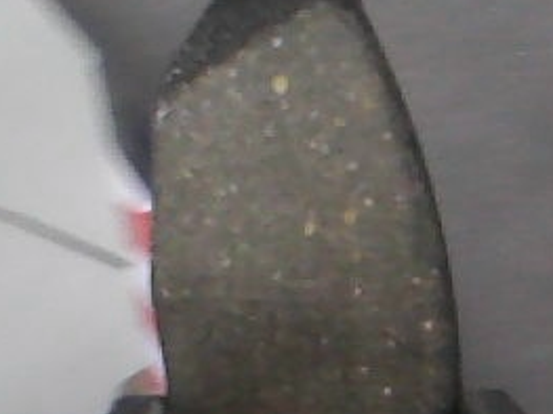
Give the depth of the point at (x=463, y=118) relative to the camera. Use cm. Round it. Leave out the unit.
47
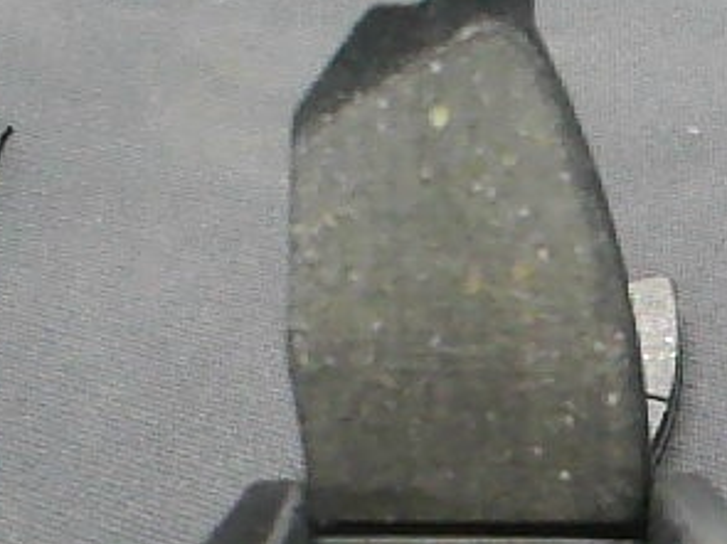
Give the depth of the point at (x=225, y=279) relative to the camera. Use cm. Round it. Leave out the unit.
46
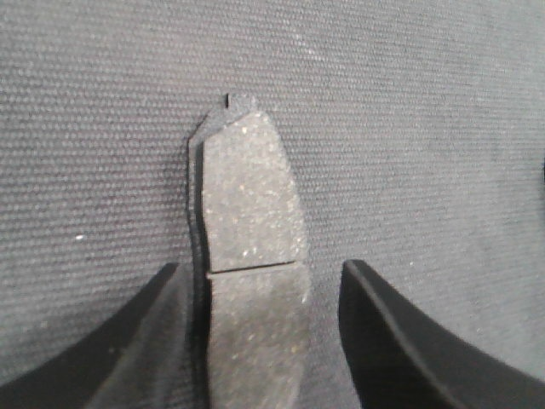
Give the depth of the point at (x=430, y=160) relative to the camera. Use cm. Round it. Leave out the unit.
18
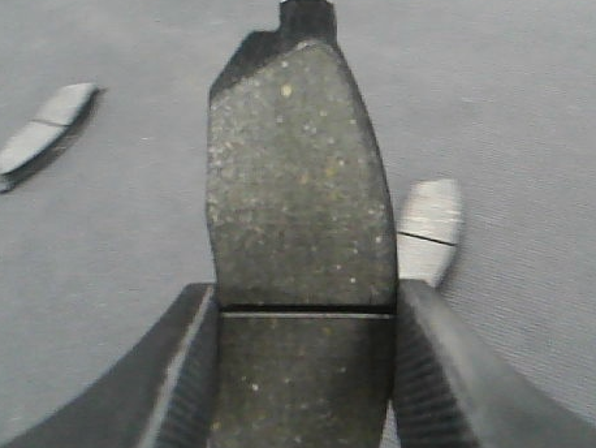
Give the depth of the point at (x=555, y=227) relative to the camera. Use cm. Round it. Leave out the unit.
39
